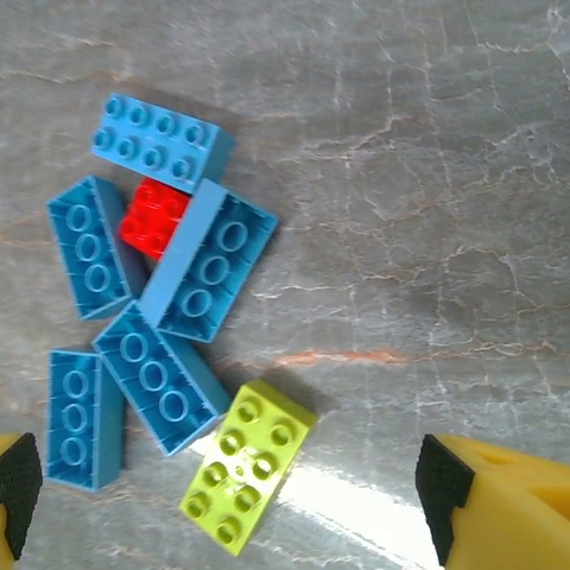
If the light blue lego seen at (171,147) were exchanged with the yellow-green lego seen at (264,430), would the light blue lego seen at (171,147) have to travel rightward in the camera's view?
1) yes 2) no
-> 1)
Seen from in front of a backlit sign showing this photo, does the light blue lego seen at (171,147) appear to the left or right of the yellow-green lego seen at (264,430)?
1) left 2) right
-> 1)
Cropping slivers off the image's upper edge, which object is lost sooner, the yellow-green lego seen at (264,430) or the light blue lego seen at (171,147)?
1) the yellow-green lego 2) the light blue lego
-> 2)
